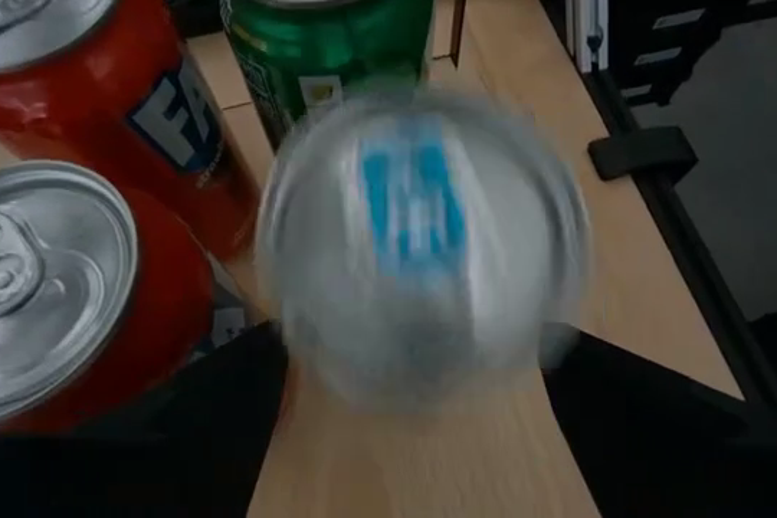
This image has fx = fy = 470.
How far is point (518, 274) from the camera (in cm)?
8.7
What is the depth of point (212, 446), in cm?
6.8
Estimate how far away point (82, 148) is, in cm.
13.1
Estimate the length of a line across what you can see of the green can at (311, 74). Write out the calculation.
Real size ≈ 5.4 cm
Opposite edges: (243, 74), (425, 74)
Size in pixels = 425 − 243 = 182 px
